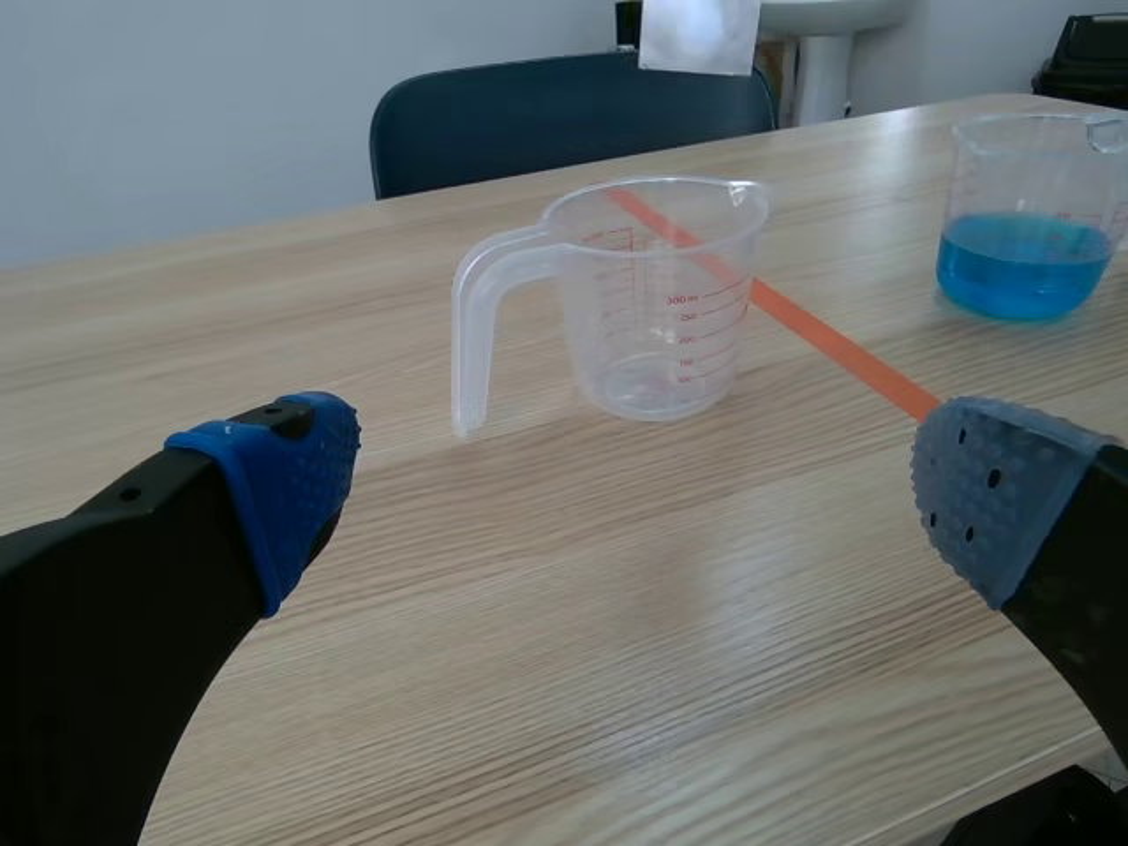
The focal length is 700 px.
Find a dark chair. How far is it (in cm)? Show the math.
Location: (564, 110)
Edge pixels: (371, 142), (761, 74)
Size in the image = sqrt((761 - 371)^2 + (142 - 74)^2) = 396 px
Actual size: about 42.8 cm
Depth = focal length * actual size / size in the image = 700 * 42.8 / 396 = 75.7 cm
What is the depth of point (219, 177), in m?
1.104
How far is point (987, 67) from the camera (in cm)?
186.7
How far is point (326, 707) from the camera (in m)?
0.210
